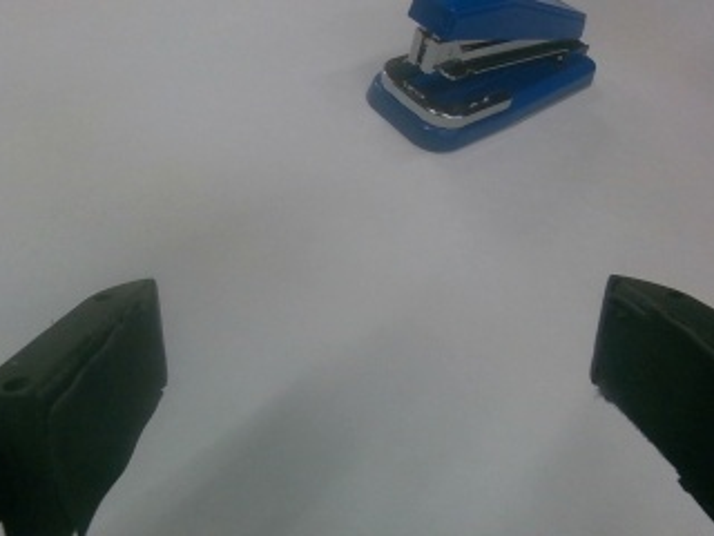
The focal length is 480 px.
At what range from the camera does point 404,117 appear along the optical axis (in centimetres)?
22.4

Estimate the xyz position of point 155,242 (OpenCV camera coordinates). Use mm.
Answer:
(-72, -9, 168)

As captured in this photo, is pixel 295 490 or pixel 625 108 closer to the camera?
pixel 295 490

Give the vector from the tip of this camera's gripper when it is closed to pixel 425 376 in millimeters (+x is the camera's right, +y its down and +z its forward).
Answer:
(17, 27, 40)

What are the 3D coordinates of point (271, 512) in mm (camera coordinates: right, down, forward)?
(-22, 63, 122)

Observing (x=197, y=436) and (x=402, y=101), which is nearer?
(x=197, y=436)

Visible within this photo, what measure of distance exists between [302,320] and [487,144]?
13.3 centimetres

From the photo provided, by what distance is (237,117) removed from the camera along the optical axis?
0.711ft

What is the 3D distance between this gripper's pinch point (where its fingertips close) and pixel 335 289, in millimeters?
57

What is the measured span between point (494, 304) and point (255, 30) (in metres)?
0.202

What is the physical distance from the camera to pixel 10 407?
0.056m

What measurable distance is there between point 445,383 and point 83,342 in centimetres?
11.1

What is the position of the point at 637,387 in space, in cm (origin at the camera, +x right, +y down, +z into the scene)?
(4.7, 2.0, 8.4)

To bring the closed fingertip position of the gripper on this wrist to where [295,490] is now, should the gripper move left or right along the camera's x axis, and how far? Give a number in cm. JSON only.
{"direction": "left", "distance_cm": 2.0}

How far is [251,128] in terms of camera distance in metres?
0.214

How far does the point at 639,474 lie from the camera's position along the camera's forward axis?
14.5 centimetres

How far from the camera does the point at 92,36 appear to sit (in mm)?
239

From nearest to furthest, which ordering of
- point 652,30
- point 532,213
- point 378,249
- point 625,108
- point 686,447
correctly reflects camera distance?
point 686,447 < point 378,249 < point 532,213 < point 625,108 < point 652,30

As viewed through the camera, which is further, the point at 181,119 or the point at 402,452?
the point at 181,119

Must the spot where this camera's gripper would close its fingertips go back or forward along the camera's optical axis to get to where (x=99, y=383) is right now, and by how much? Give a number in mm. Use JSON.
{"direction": "back", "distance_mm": 45}

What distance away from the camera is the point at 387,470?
0.439ft

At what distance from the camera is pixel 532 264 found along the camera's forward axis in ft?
0.623

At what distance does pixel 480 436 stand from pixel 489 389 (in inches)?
0.62

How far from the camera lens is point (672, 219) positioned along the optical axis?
0.219 m

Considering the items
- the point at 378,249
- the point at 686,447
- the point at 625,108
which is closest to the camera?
the point at 686,447

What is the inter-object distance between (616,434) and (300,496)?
9.8cm

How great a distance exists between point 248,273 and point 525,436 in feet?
0.335
